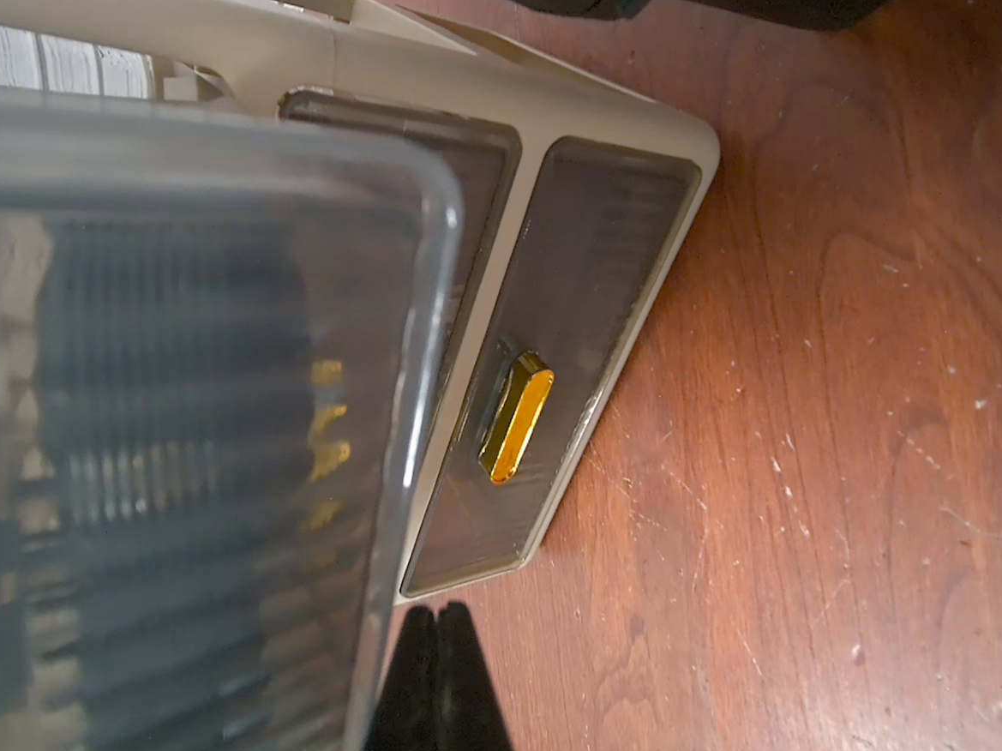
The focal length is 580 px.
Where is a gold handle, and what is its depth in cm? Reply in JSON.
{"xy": [531, 380], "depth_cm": 19.1}
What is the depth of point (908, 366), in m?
0.151
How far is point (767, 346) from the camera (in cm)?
18.3
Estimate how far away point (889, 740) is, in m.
0.156
